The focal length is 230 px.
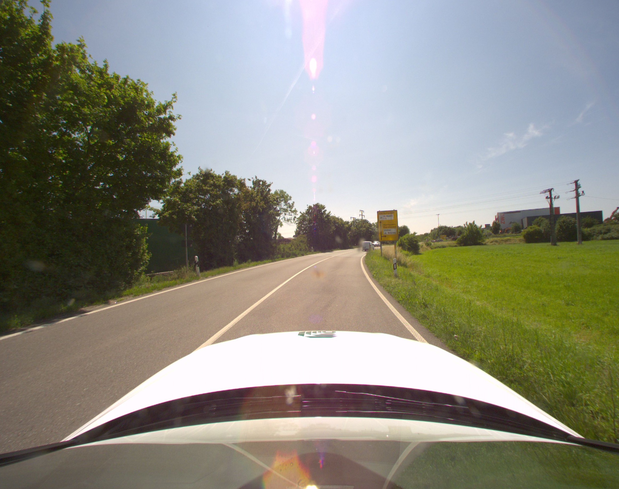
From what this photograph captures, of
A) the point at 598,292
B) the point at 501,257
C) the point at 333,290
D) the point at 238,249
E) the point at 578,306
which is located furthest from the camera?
the point at 501,257

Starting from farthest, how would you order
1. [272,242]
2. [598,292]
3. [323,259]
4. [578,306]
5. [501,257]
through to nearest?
[501,257] → [272,242] → [323,259] → [598,292] → [578,306]

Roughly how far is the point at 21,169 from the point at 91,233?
338cm

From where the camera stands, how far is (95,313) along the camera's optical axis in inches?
202

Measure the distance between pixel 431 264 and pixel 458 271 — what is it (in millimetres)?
7449

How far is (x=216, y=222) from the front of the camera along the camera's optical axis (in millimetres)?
15640

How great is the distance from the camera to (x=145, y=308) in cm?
557

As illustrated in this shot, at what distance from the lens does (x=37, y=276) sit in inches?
236

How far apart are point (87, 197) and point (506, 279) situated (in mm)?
19690

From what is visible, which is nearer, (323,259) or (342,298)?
(342,298)

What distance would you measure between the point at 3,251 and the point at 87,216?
7.41 ft

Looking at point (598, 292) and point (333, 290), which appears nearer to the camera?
point (333, 290)

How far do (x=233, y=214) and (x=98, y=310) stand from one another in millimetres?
12451

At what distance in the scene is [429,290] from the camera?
7.08 metres

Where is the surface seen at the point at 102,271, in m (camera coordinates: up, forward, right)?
(-0.93, 7.72, -7.06)

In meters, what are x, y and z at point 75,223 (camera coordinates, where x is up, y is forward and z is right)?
(0.59, 7.04, -7.24)

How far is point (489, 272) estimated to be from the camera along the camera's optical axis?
1681cm

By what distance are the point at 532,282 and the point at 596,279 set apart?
4.00 metres

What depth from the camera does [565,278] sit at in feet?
43.5

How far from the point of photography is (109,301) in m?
6.22

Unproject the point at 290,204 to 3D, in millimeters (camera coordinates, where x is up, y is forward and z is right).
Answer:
(4700, 28276, -2870)

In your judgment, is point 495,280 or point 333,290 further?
point 495,280

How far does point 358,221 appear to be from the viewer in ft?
228
